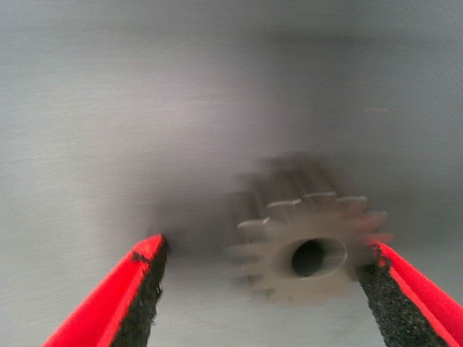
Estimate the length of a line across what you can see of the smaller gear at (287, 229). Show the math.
Actual span ≈ 4.3 cm
Edge pixels: (234, 195), (354, 273)
Span in pixels = √((354 − 234)² + (273 − 195)²) = 143 px
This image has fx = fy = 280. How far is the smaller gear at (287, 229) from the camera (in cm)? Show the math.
Distance = focal length × actual span / span in pixels = 280 × 4.3 / 143 = 8.4 cm
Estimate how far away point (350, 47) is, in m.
0.074
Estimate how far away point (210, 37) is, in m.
0.069
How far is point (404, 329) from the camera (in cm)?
6.6
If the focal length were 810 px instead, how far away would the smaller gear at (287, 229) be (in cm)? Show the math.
Distance = focal length × actual span / span in pixels = 810 × 4.3 / 143 = 24.4 cm
